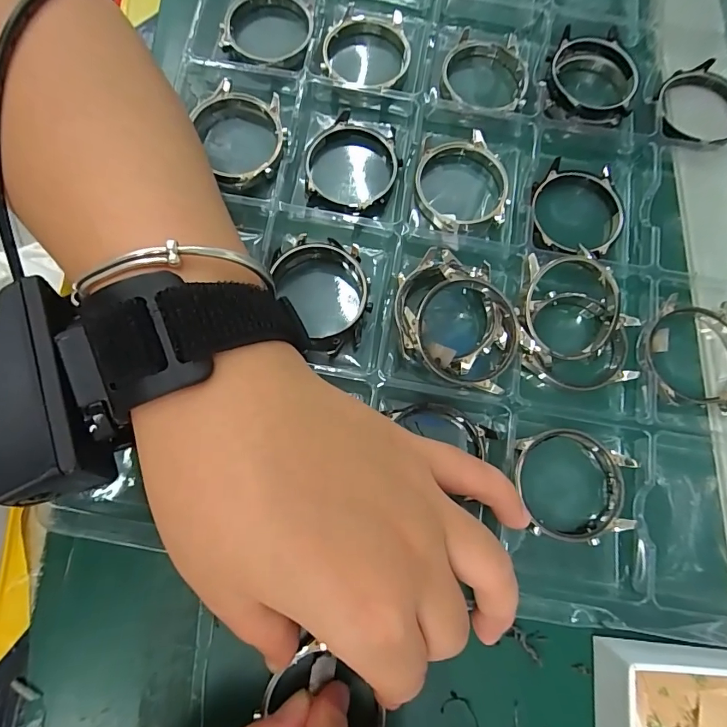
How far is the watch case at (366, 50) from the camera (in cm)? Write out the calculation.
Edges: (321, 50), (410, 50)
Actual span ≈ 4.7 cm
Span in the image = 410 - 321 = 89 px
Focal length ≈ 430 px
Distance from the camera = focal length * actual span / span in the image = 430 * 4.7 / 89 = 22.7 cm
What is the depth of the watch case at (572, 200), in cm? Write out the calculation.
Edges: (559, 157), (559, 251)
Actual span ≈ 4.7 cm
Span in the image = 251 - 157 = 94 px
Distance from the camera = focal length * actual span / span in the image = 430 * 4.7 / 94 = 21.5 cm
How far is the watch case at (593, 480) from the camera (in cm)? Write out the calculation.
Edges: (514, 467), (637, 467)
Actual span ≈ 5.3 cm
Span in the image = 637 - 514 = 123 px
Distance from the camera = focal length * actual span / span in the image = 430 * 5.3 / 123 = 18.5 cm
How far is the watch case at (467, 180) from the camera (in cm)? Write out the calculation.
Edges: (475, 129), (475, 225)
Actual span ≈ 4.8 cm
Span in the image = 225 - 129 = 96 px
Distance from the camera = focal length * actual span / span in the image = 430 * 4.8 / 96 = 21.5 cm
